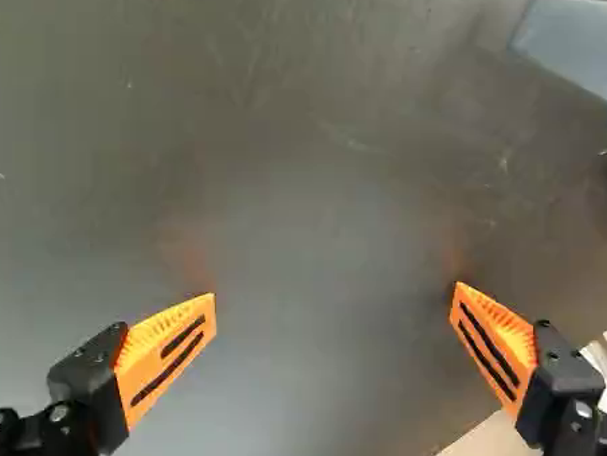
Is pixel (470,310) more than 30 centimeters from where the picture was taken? No
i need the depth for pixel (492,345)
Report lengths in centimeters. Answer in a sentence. Relative to the camera, pixel (492,345) sits at a depth of 13.8 centimeters.
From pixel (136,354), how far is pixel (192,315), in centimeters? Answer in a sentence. Measured in 3D, the distance from pixel (136,354) to pixel (192,315) is 3.9 centimeters.
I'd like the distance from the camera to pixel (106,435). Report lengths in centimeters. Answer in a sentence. Along the camera's viewing axis, pixel (106,435) is 10.1 centimeters out.
